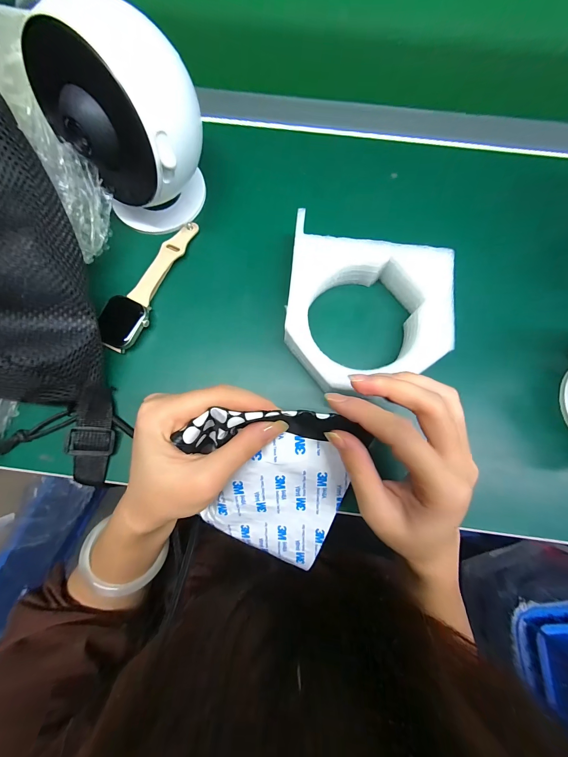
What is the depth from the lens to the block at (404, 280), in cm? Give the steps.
Edges: (297, 210), (452, 349)
Physical size across the line of sight ≈ 16.4 cm
Apparent size = √((452 − 297)² + (349 − 210)²) = 208 px
Focal length ≈ 300 px
Depth = focal length × physical size / apparent size = 300 × 16.4 / 208 = 23.7 cm
